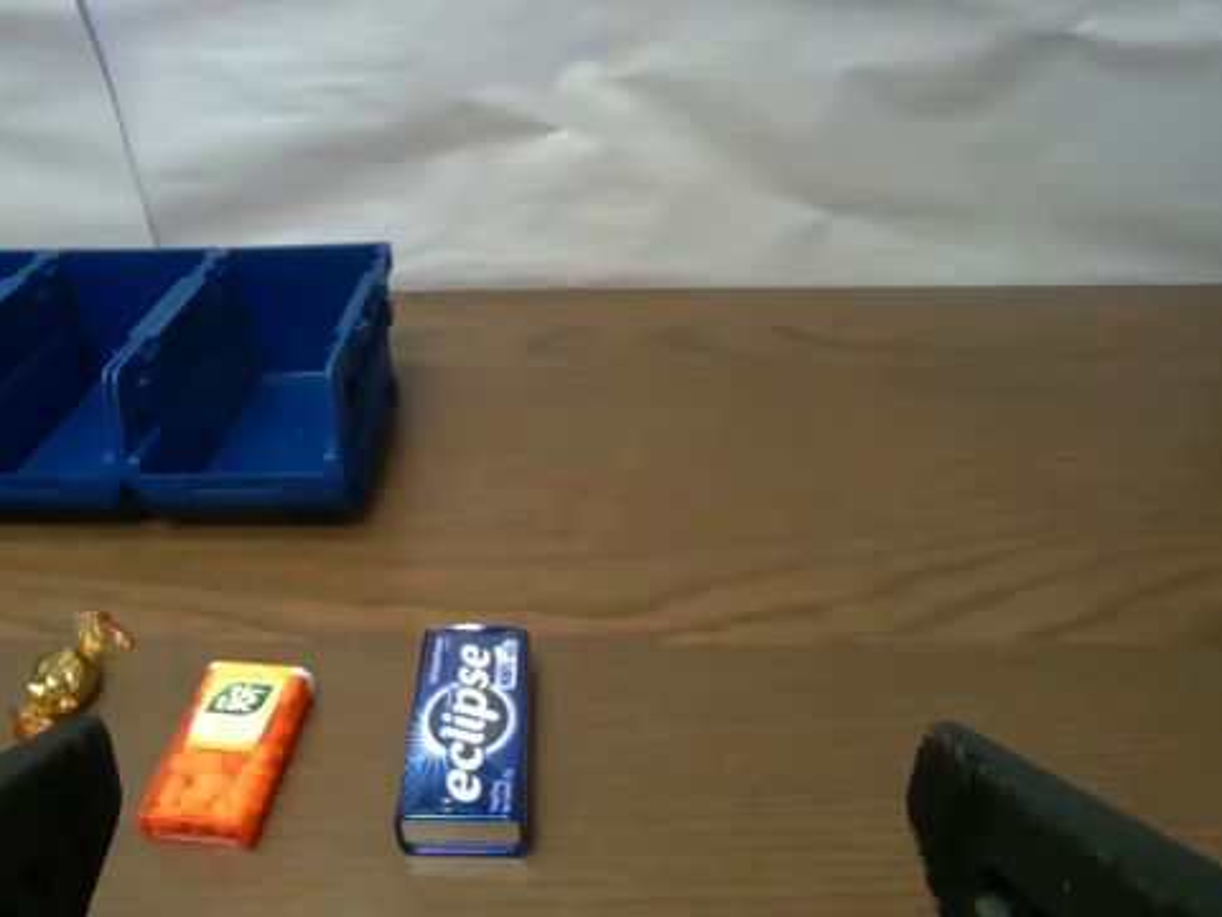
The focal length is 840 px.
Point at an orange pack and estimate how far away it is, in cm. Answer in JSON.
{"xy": [212, 788], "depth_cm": 26.4}
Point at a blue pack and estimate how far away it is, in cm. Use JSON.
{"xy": [462, 803], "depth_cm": 25.0}
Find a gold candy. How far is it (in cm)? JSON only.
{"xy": [64, 676], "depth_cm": 30.8}
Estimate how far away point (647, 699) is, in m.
0.307
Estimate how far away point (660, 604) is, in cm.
34.6
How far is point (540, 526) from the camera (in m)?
0.390
